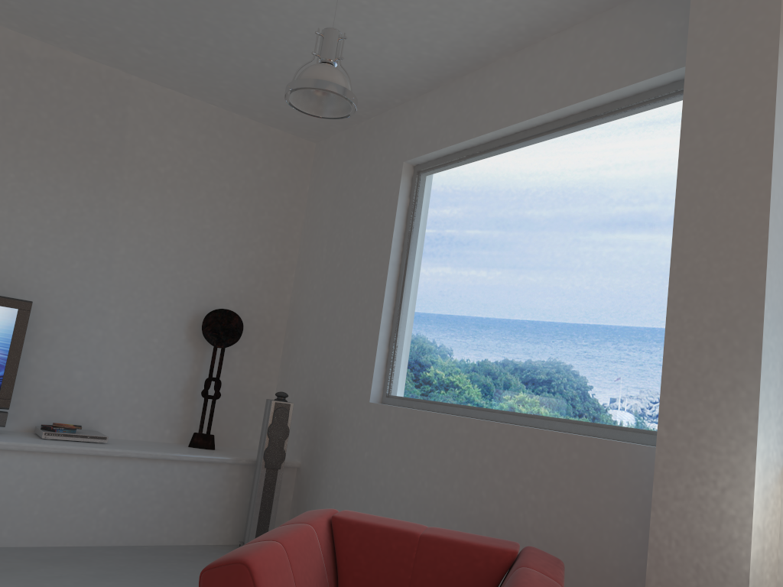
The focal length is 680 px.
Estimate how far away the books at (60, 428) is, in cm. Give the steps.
Edges: (40, 427), (80, 428)
Actual span ≈ 28.5 cm
Span in pixels = √((80 - 40)² + (428 - 427)²) = 40 px
Depth = focal length × actual span / span in pixels = 680 × 28.5 / 40 = 484.5 cm
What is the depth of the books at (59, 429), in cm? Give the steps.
Edges: (40, 428), (76, 431)
Actual span ≈ 25.2 cm
Span in pixels = √((76 - 40)² + (431 - 428)²) = 36 px
Depth = focal length × actual span / span in pixels = 680 × 25.2 / 36 = 476.0 cm
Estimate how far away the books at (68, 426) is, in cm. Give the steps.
Edges: (51, 424), (82, 427)
Actual span ≈ 22.0 cm
Span in pixels = √((82 - 51)² + (427 - 424)²) = 31 px
Depth = focal length × actual span / span in pixels = 680 × 22.0 / 31 = 482.6 cm
